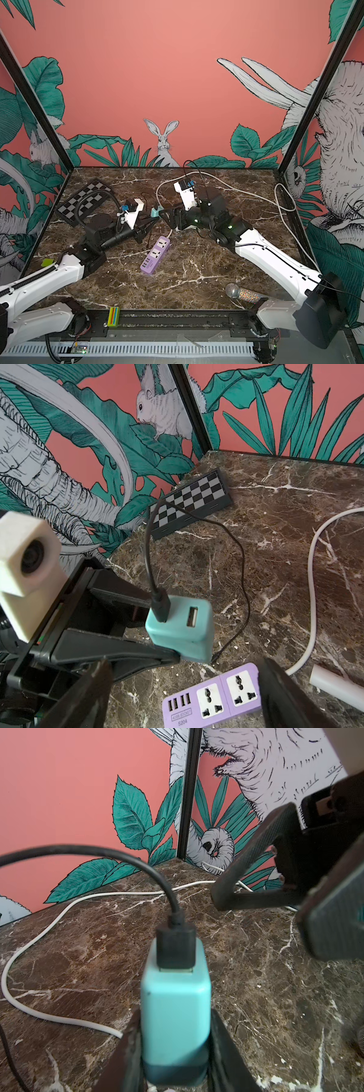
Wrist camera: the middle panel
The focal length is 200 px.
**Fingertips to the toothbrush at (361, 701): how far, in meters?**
roughly 0.272 m

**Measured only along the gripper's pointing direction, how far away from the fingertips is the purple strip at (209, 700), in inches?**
About 4.4 in along the axis.

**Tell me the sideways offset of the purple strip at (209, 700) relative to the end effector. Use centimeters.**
It comes to 3.7 cm right.

